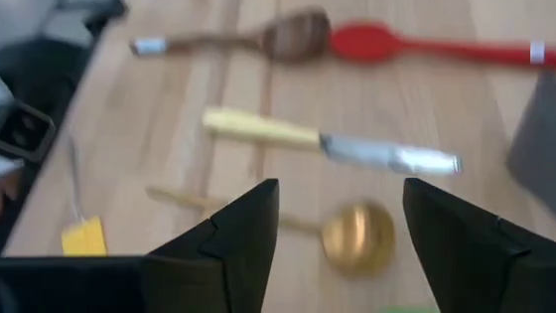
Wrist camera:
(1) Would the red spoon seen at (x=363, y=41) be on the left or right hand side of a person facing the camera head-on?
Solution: left
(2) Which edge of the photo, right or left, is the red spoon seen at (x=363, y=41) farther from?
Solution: left
